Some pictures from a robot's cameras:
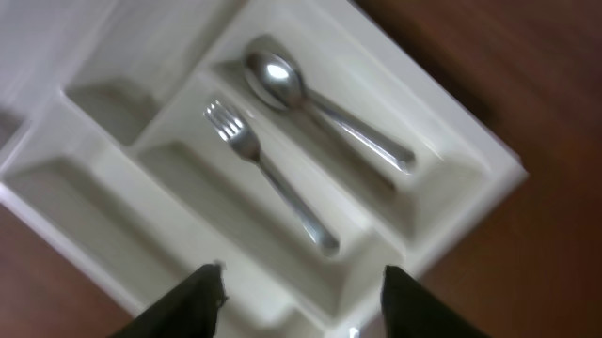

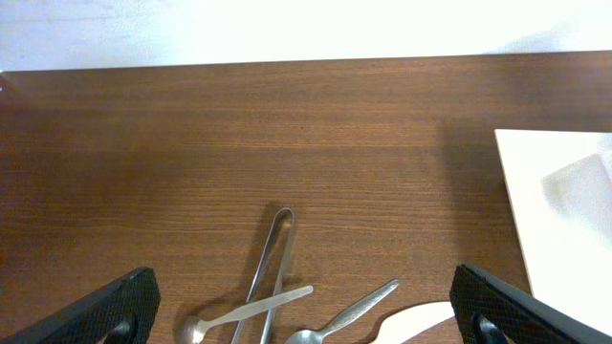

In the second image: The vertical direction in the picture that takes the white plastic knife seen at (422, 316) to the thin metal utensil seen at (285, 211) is up.
